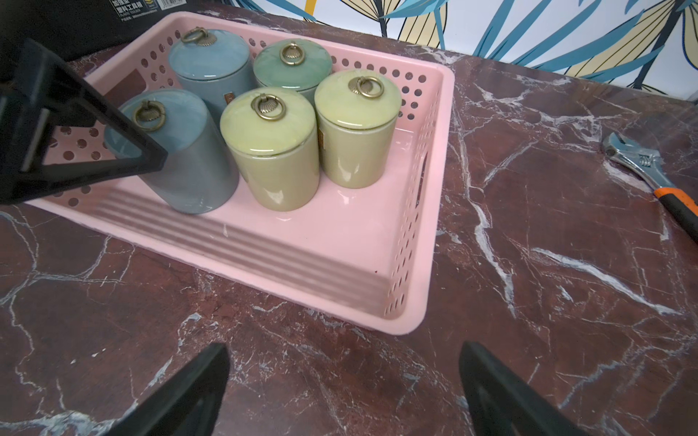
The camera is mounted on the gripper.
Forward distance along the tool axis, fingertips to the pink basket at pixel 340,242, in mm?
150 millimeters along the approach axis.
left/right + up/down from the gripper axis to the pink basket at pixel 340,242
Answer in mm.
Move the gripper 4 millimeters left and 48 millimeters down.
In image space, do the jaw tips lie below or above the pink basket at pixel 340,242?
In the picture, the jaw tips are below the pink basket at pixel 340,242.
